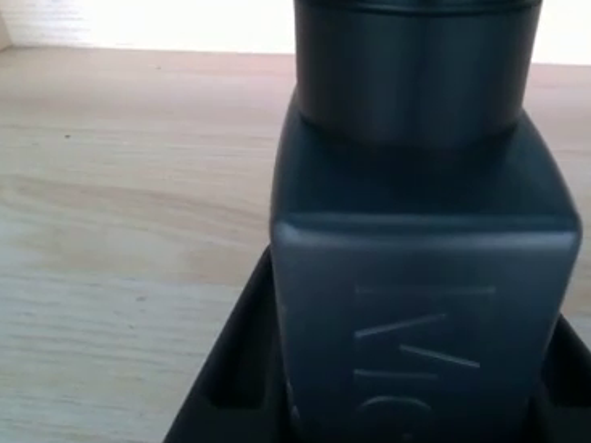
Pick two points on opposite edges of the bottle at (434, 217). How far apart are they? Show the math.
True size ≈ 3.6 cm
Opposite edges: (271, 217), (578, 217)
Size in pixels = 578 - 271 = 307 px
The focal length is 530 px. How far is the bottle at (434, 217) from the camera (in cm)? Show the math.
Depth = focal length · true size / size in pixels = 530 · 3.6 / 307 = 6.2 cm
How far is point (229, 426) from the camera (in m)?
0.076
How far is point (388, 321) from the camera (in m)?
0.067
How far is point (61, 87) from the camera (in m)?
0.369
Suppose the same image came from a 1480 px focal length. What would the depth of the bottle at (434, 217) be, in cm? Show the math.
Depth = focal length · true size / size in pixels = 1480 · 3.6 / 307 = 17.4 cm
